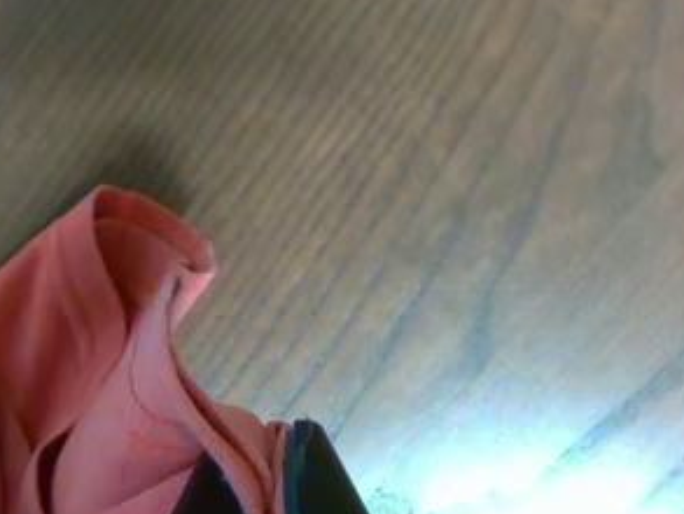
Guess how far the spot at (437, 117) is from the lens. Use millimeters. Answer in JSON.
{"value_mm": 222}

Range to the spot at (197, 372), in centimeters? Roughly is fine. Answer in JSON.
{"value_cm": 23}

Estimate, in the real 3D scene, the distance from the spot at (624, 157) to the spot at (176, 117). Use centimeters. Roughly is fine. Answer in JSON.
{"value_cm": 13}

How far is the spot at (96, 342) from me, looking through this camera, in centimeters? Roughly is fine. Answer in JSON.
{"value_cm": 21}

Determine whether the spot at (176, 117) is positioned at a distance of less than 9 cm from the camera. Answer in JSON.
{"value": false}

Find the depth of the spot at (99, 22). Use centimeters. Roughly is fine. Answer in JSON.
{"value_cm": 22}

